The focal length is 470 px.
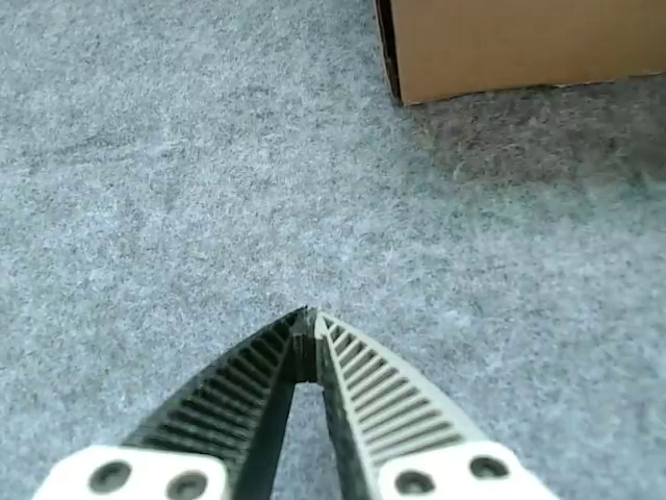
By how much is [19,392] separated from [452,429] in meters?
0.134

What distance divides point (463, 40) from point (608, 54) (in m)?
0.042

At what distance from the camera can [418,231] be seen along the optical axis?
0.445ft

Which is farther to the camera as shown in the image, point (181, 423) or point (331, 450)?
point (331, 450)

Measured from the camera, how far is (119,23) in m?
0.178

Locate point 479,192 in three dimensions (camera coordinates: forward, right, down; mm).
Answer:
(134, 44, -15)

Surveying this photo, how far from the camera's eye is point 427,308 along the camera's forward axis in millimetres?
131

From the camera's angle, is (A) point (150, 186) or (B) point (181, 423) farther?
(A) point (150, 186)

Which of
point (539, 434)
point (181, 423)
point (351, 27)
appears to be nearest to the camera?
point (181, 423)

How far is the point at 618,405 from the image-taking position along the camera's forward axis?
118 mm

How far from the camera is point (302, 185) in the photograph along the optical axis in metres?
0.148

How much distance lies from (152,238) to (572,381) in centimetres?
12.8

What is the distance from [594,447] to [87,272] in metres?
0.153

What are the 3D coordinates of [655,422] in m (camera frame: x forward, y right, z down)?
(0.116, 0.081, 0.044)

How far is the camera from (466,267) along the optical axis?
0.132 meters

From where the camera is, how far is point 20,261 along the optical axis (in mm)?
158

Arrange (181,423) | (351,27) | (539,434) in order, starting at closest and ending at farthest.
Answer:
(181,423), (539,434), (351,27)

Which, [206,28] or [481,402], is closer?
[481,402]

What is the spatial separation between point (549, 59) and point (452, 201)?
0.048 meters

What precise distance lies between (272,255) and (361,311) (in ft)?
0.106

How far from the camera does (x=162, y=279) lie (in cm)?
14.7

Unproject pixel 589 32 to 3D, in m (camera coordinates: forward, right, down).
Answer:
(0.124, 0.069, -0.056)

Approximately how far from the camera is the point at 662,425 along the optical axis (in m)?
0.116
